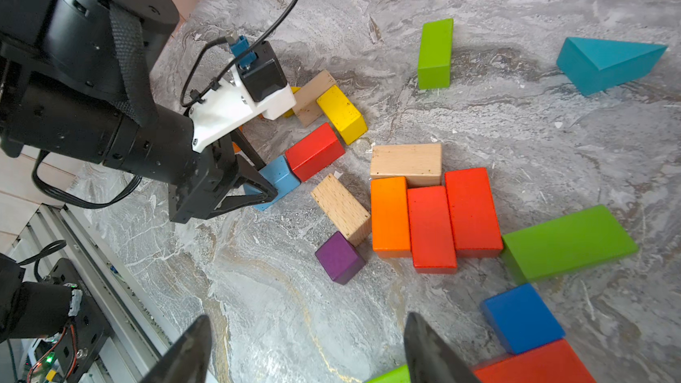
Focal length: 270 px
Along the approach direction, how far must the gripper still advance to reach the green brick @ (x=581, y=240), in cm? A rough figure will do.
roughly 8 cm
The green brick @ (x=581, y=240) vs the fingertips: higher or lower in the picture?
higher
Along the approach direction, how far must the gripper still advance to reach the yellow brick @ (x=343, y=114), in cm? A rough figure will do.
roughly 23 cm
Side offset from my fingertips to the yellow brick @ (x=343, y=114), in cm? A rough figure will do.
right 3 cm
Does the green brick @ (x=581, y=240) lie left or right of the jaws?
right
